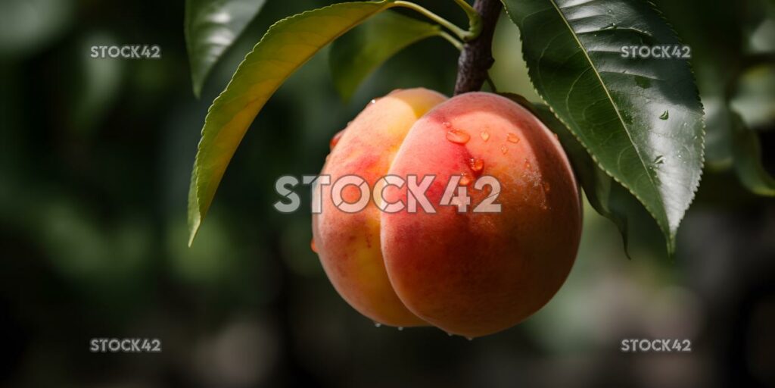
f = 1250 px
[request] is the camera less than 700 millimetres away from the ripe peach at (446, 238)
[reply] yes
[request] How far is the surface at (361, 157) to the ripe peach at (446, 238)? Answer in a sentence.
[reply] The real-world distance between the surface at (361, 157) and the ripe peach at (446, 238) is approximately 37 millimetres.
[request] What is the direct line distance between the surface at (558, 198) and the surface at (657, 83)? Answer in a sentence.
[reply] The distance of the surface at (558, 198) from the surface at (657, 83) is about 41 millimetres.
